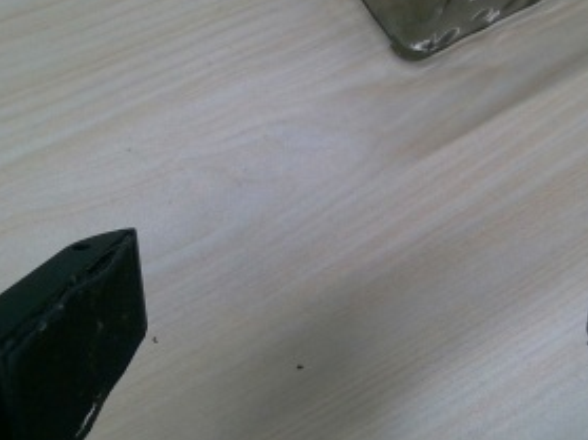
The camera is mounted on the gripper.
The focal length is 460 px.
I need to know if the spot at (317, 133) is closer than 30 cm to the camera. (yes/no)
yes
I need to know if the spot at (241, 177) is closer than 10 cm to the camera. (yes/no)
no
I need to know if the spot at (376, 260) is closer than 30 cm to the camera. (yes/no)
yes
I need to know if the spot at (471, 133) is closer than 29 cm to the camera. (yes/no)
yes
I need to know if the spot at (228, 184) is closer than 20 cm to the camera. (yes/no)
yes
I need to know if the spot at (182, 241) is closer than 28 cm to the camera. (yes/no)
yes
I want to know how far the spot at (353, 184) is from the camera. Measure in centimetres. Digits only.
17.1
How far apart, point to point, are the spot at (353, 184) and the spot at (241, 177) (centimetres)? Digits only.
4.2
